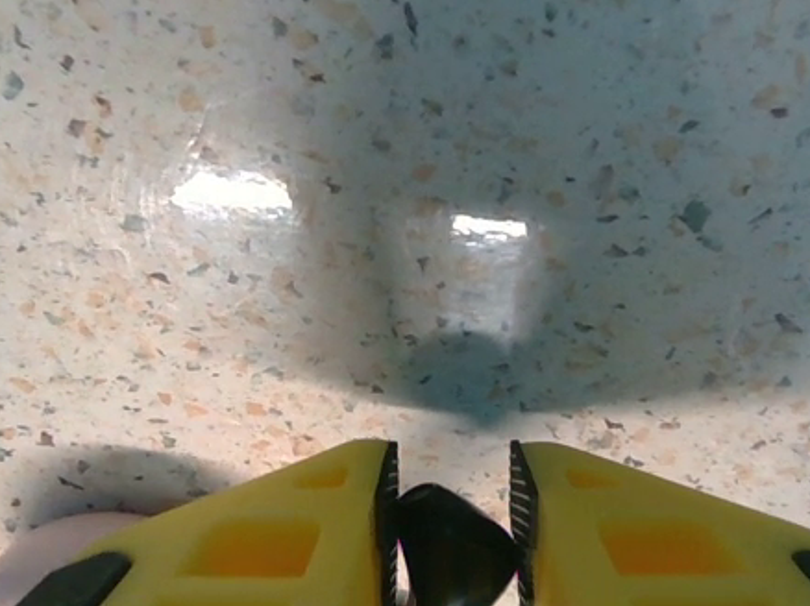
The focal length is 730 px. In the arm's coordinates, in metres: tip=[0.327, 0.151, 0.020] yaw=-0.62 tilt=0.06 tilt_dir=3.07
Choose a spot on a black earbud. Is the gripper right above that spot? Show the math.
Black earbud: pixel (452, 560)
Spot straight below the gripper: (455, 475)
Gap right in the picture ~ -0.001 m
Gap up in the picture ~ -0.004 m
Picture right, in the arm's axes = (cos(yaw), sin(yaw)) = (cos(-0.62), sin(-0.62)) = (0.814, -0.581)
Picture up, in the arm's axes = (-sin(yaw), cos(yaw)) = (0.581, 0.814)
Move = gap right * picture right + gap up * picture up = -0.001 * (0.814, -0.581) + (-0.004) * (0.581, 0.814) = (-0.003, -0.003) m
Goal = tip + move = (0.327, 0.151) + (-0.003, -0.003) = (0.324, 0.148) m
Length of the move = sqrt((-0.003)**2 + (-0.003)**2) = 0.004 m
Lined up (within 0.02 m)? 0.004 < 0.02, so yes
